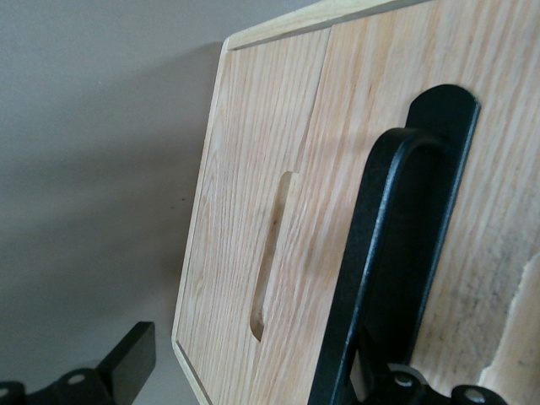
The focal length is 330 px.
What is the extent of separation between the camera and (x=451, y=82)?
5.14 inches

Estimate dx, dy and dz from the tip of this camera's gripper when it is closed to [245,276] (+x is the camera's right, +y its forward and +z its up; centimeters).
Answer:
(-1.0, 9.7, -0.3)

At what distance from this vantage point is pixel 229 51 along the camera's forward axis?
0.985 feet

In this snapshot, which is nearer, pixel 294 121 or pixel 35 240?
pixel 294 121

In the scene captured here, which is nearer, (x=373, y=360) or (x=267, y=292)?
(x=373, y=360)

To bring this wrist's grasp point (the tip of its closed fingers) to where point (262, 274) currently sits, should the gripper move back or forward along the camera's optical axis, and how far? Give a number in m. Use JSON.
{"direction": "forward", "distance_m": 0.078}

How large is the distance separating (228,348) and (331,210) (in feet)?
0.548

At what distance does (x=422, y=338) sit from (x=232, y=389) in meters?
0.190

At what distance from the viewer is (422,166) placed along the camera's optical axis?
5.25 inches

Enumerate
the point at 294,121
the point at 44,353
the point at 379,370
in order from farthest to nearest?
the point at 44,353
the point at 294,121
the point at 379,370

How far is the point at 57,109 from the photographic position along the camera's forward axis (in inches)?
10.50

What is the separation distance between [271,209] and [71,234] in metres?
0.196

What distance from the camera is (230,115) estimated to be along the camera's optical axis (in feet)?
0.956

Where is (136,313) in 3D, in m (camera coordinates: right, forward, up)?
(-0.150, 0.358, -0.117)

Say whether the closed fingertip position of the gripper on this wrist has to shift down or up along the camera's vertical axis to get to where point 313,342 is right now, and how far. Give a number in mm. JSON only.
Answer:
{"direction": "down", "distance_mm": 29}

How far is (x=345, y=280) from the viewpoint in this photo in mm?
129

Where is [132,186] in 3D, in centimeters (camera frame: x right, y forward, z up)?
(-13.6, 31.8, 2.0)

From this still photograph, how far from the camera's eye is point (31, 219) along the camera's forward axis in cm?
27.8

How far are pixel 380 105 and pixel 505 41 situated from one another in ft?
0.174

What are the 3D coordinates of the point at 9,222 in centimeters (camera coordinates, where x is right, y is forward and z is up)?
(-21.8, 27.0, -1.3)

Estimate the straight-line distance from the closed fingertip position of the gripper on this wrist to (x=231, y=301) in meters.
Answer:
0.119

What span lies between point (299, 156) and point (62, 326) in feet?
0.947

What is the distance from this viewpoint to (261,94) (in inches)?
9.81

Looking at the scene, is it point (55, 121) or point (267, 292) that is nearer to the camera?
point (267, 292)

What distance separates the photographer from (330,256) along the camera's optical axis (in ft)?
0.606

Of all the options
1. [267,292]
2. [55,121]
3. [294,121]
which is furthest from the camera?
[55,121]

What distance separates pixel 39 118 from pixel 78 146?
0.112 ft
